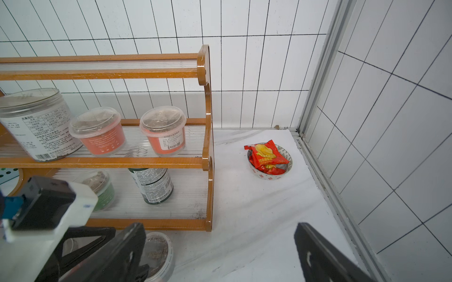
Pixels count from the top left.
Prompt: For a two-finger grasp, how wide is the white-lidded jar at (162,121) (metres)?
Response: Approximately 0.072 m

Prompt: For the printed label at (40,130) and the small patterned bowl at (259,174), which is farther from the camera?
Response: The small patterned bowl

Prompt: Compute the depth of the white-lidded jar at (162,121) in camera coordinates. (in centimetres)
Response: Approximately 27.2 cm

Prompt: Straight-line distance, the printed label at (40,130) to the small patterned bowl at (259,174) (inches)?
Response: Approximately 17.0 in

